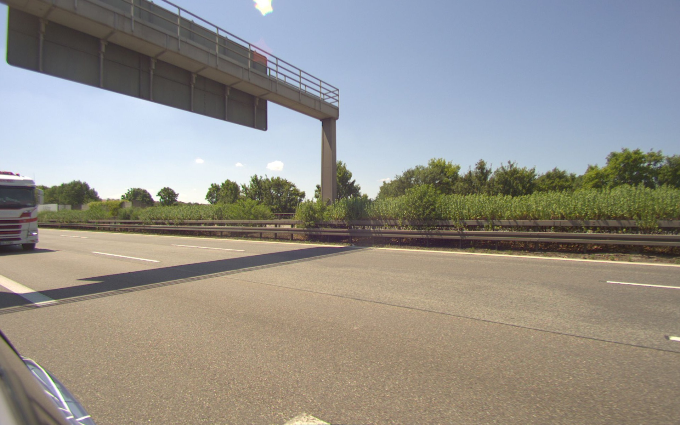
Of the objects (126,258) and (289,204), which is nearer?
(126,258)

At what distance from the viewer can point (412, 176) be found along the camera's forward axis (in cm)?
3809

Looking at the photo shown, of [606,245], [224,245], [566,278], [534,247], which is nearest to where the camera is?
[566,278]

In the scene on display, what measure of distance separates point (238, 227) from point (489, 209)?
1576 centimetres

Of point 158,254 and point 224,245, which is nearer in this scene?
point 158,254

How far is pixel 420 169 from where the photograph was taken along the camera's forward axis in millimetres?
40010

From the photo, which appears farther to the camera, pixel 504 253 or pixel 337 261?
pixel 504 253

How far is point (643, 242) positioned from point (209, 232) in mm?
22015

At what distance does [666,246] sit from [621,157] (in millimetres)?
20990

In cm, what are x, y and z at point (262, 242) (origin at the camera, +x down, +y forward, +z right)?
(171, 2000, -408)

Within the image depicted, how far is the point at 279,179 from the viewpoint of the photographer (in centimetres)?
5446

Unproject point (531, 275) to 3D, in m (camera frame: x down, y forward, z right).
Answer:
(1.45, 8.28, 4.61)

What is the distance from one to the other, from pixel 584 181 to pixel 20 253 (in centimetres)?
3772

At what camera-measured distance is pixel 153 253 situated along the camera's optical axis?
14.7 m

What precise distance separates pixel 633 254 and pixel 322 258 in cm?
947

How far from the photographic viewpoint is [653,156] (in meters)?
26.7

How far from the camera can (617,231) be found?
36.5ft

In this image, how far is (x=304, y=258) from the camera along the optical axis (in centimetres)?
1210

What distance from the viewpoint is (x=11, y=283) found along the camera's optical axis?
27.2ft

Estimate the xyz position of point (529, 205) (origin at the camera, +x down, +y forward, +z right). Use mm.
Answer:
(-207, 12276, 6758)

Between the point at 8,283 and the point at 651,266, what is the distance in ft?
51.5

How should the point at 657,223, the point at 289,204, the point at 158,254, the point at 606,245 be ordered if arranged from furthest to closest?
1. the point at 289,204
2. the point at 158,254
3. the point at 606,245
4. the point at 657,223

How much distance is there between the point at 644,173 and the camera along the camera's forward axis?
2689cm
